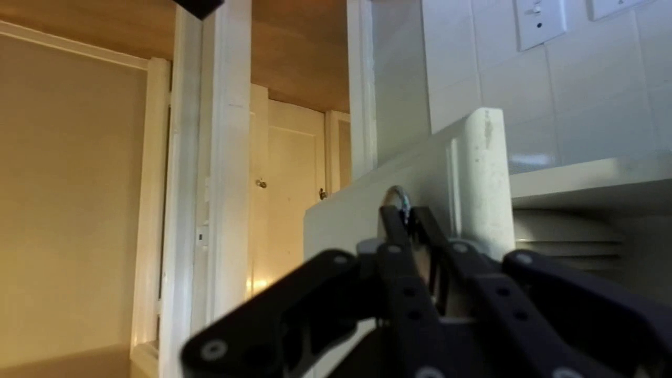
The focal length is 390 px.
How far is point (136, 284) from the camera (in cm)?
256.9
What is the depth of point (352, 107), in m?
0.923
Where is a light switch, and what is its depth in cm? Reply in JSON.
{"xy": [533, 27], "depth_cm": 58.7}
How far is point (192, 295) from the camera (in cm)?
171.7
